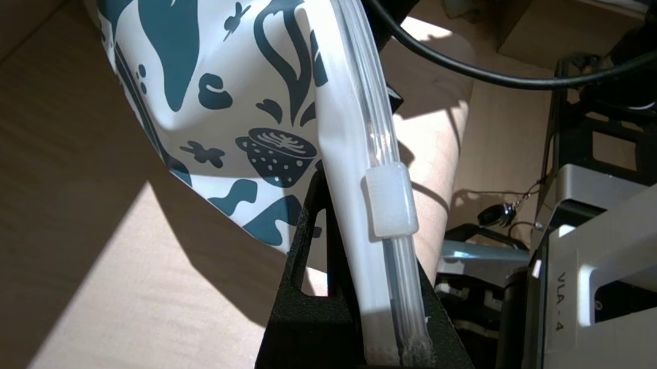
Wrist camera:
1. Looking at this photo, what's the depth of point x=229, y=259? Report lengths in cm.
24.4
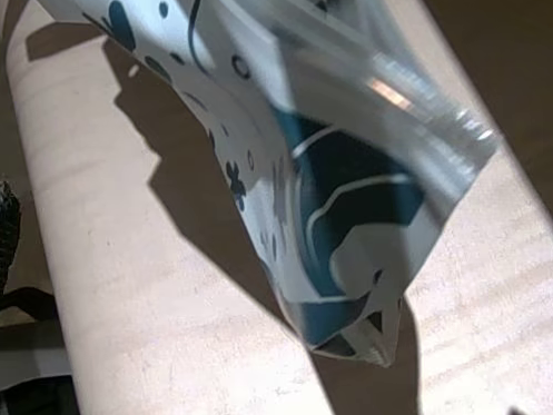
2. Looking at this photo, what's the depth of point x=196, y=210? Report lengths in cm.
31.9
